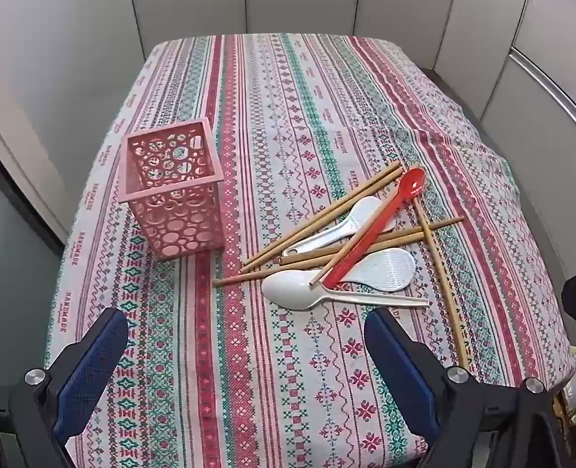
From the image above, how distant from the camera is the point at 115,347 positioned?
89 mm

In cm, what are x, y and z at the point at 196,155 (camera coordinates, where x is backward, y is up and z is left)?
(-27.1, 7.3, 8.4)

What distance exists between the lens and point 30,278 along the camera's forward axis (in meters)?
0.290

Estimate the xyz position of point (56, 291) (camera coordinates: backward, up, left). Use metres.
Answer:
(-0.242, -0.061, 0.229)

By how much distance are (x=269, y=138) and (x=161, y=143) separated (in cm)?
16.9

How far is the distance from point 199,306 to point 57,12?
2.201ft

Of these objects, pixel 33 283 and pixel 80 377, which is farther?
pixel 33 283

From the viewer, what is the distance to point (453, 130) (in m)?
0.447

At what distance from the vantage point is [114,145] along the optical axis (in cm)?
36.0

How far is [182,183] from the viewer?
20.5 centimetres

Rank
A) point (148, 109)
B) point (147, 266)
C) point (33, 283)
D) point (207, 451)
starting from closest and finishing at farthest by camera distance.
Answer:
point (207, 451) → point (147, 266) → point (33, 283) → point (148, 109)

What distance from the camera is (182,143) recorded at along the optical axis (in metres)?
0.255

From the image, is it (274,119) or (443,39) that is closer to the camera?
(274,119)

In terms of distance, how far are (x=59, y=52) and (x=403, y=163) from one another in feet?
2.276

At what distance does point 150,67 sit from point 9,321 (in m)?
0.514

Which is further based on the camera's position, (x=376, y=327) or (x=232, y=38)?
(x=232, y=38)

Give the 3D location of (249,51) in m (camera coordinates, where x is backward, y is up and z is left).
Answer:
(-0.551, 0.375, 0.070)

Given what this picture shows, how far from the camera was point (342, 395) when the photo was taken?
22.7cm

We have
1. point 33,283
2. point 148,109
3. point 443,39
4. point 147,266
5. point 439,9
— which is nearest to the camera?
point 147,266

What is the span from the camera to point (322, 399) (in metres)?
0.223

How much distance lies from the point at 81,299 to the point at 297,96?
0.416 metres

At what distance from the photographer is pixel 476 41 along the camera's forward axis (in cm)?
79.9

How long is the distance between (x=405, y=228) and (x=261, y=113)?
0.260 metres
